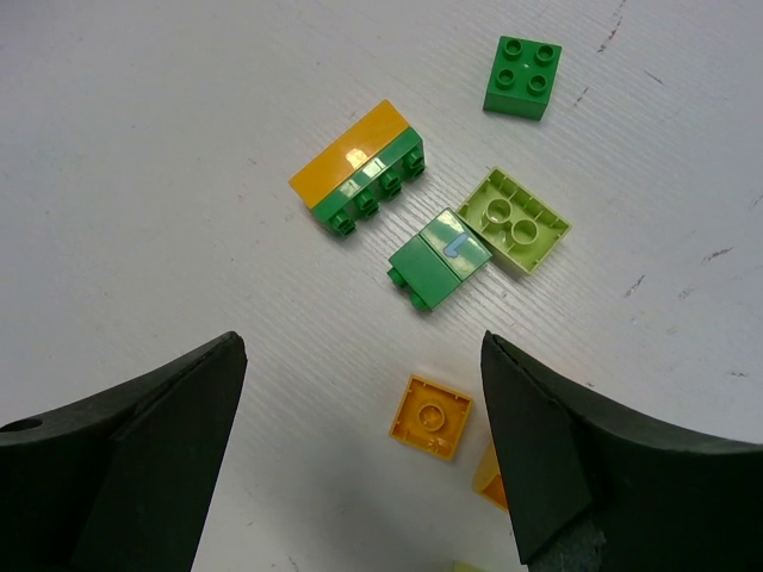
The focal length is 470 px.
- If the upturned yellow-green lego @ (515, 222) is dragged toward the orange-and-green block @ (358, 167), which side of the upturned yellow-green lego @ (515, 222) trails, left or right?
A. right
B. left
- A.
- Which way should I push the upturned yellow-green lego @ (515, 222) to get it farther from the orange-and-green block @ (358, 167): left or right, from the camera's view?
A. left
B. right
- B.
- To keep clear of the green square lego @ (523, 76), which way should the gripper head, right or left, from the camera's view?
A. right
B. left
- B.
